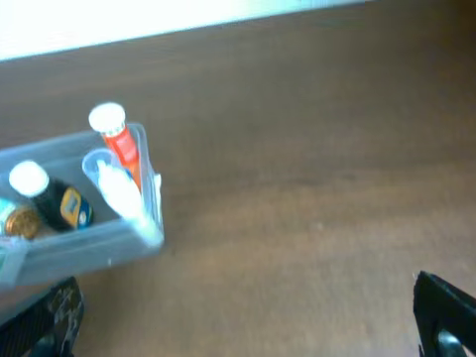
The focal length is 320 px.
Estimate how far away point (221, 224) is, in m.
0.397
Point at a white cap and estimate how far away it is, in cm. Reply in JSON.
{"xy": [27, 177], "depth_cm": 31.8}
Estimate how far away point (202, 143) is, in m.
0.475
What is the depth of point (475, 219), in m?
0.370
